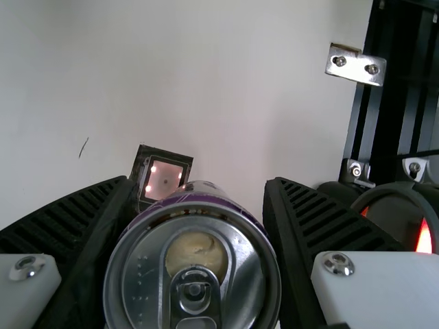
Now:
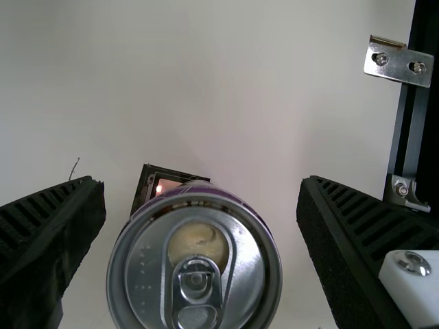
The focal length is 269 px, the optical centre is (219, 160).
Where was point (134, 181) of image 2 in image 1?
[131, 158]
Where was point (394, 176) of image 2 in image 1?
[349, 160]
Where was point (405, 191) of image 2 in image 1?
[358, 172]
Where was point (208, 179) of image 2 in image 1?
[192, 158]
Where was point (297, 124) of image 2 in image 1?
[266, 114]
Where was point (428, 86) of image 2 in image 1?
[381, 85]
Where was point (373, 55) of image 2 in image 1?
[334, 58]
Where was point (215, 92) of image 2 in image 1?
[198, 88]
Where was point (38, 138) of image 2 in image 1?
[56, 122]
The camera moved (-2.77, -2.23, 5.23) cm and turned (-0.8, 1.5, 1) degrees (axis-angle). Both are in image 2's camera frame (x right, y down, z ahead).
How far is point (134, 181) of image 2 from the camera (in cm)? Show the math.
Same point in image 1: (131, 158)
Lens distortion: small
With the camera's turn undone = (131, 158) rotated by (0.8, -1.5, -1) degrees = (123, 156)
Disparity in y = 156 - 181 = -25 px
Pixels from centre = 156 - 160 = -4 px
Depth = (focal length · move down - pixels from centre · move ahead) / disparity = (269 · (-2.23) - (-4) · 5.23) / (-25) = (-599.87 - (-20.92)) / (-25) = -578.95 / (-25) = 23.2 cm
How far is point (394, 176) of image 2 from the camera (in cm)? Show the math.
Same point in image 1: (349, 160)
Lens distortion: small
With the camera's turn undone = (349, 160) rotated by (0.8, -1.5, -1) degrees = (340, 154)
Disparity in x = 340 - 394 = -54 px
Pixels from centre = 340 - 219 = 121 px
Depth = (focal length · move right - pixels from centre · move ahead) / disparity = (269 · (-2.77) - 121 · 5.23) / (-54) = (-745.13 - 632.83) / (-54) = -1377.96 / (-54) = 25.5 cm
